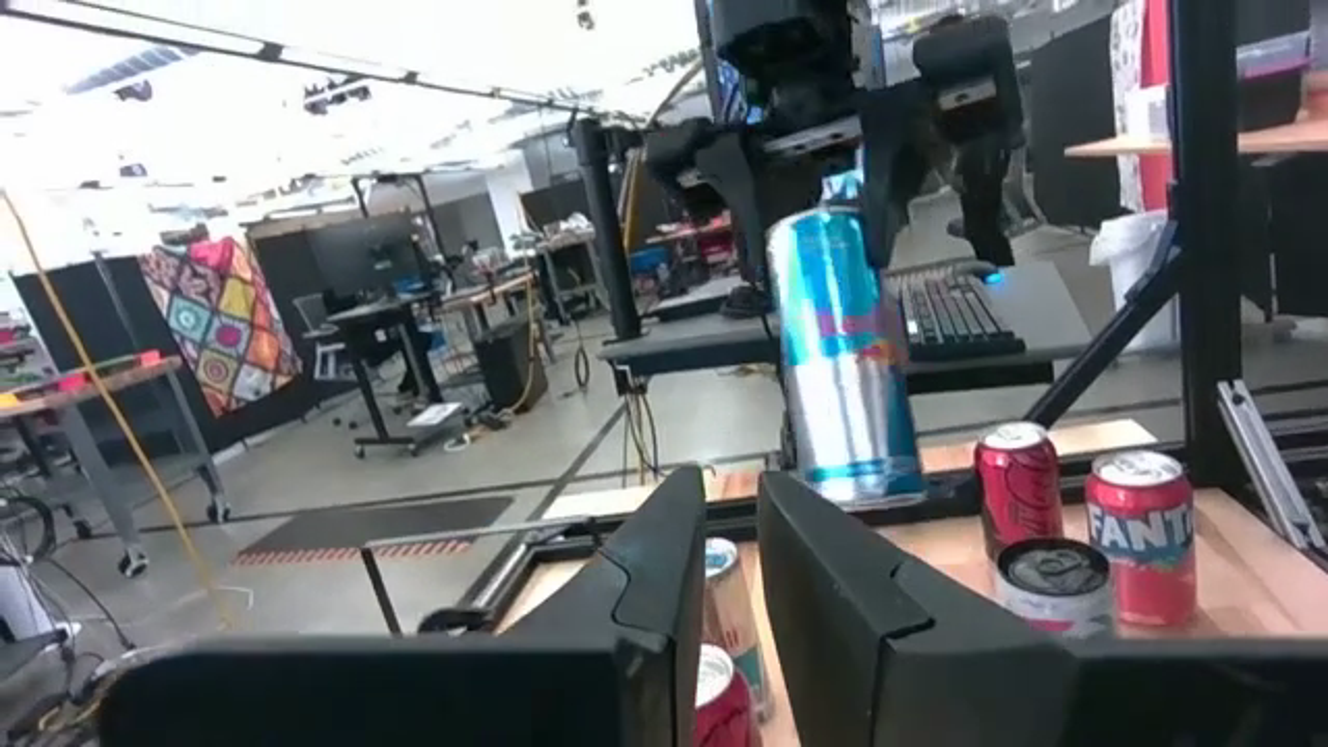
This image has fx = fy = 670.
Hey, can you tell me if the blue-tabbed can at 841,318 is narrower than 100 millimetres? (Y/N)
Y
Which way, closer to the camera or farther from it, must the blue-tabbed can at 841,318 be carried to arrive at the red dented cola can at 1017,463?
Farther
In which direction, left or right, would the red dented cola can at 1017,463 need to slide to be horizontally centred in this wrist-camera image?
Left
Direction in the image for moving the red dented cola can at 1017,463 to the blue-tabbed can at 841,318? Answer up or down.
Up
